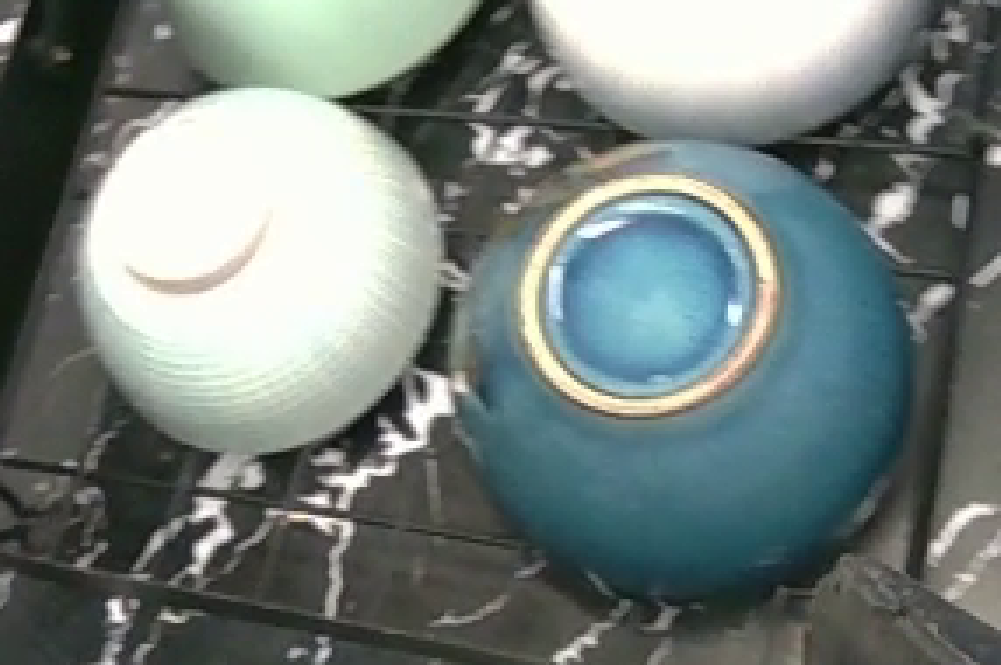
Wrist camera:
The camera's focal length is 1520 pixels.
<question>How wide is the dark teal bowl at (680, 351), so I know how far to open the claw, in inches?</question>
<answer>4.4 inches.</answer>
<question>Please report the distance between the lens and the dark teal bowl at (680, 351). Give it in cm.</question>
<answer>34.7 centimeters.</answer>
